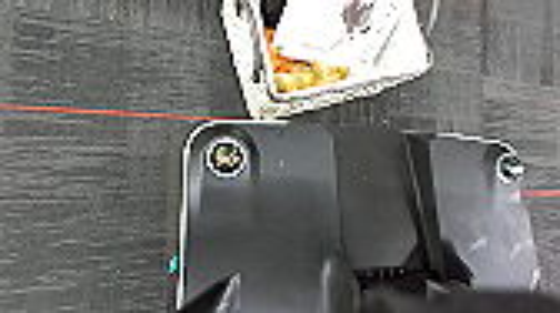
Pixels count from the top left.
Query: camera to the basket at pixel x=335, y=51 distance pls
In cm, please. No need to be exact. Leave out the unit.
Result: 64
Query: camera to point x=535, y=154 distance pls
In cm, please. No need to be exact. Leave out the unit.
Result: 102
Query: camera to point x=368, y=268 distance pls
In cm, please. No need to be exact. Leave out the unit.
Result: 48
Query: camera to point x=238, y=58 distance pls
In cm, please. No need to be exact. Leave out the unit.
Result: 67
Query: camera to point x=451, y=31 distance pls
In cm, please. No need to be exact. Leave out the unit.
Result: 93
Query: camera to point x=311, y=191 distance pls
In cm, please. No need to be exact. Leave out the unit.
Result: 45
